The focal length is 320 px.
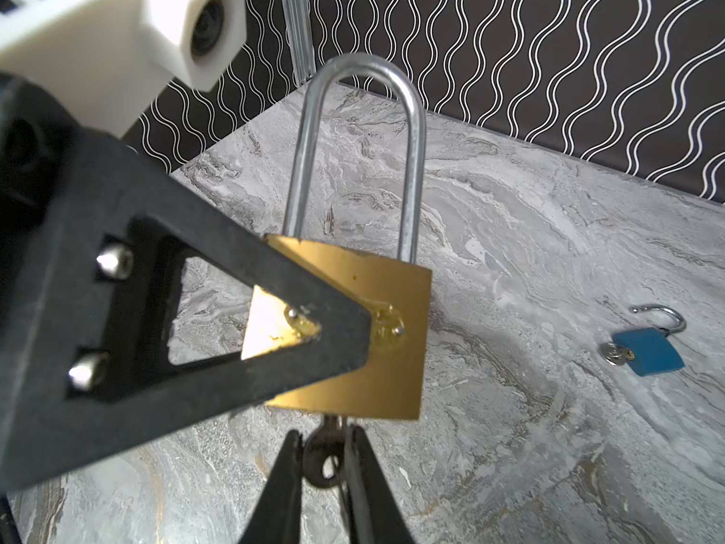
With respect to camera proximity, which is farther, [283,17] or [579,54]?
[283,17]

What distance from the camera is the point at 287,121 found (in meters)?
0.57

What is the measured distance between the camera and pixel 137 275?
6.4 cm

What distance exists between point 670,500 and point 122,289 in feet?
1.24

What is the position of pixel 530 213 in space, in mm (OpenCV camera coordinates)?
(211, -70, 433)

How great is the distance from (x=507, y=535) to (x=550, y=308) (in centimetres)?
19.9

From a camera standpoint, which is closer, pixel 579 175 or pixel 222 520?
pixel 222 520

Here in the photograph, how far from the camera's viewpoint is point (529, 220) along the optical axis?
0.43 metres

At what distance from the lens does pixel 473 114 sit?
574mm

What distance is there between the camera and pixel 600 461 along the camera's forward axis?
0.28 meters

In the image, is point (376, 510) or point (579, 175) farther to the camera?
point (579, 175)

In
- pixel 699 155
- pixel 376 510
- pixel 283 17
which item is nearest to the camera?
pixel 376 510

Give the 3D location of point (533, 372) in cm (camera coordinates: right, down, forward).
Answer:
(15.7, 8.7, 31.9)

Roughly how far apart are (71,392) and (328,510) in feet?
0.84

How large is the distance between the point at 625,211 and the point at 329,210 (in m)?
0.37

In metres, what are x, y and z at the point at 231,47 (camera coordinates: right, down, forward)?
(-0.046, -0.074, 0.105)

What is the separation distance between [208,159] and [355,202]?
0.902ft

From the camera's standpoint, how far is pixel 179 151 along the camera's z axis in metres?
0.56

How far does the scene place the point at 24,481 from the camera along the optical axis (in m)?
0.05

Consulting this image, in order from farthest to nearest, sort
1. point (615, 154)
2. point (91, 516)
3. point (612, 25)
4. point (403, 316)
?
point (615, 154) → point (612, 25) → point (91, 516) → point (403, 316)

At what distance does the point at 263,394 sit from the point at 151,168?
0.170 feet

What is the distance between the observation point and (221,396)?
66mm

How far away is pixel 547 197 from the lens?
44.8 centimetres
